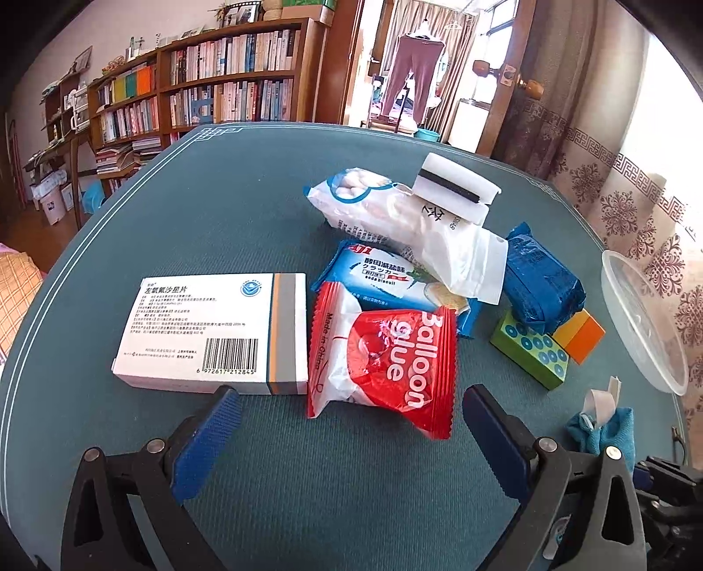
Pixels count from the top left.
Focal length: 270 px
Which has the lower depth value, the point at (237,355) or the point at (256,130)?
The point at (237,355).
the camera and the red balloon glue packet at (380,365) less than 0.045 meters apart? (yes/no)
No.
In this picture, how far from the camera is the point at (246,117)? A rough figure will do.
0.97 meters.
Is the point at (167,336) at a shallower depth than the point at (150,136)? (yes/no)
Yes.
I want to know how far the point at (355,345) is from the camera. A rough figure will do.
0.12 meters.
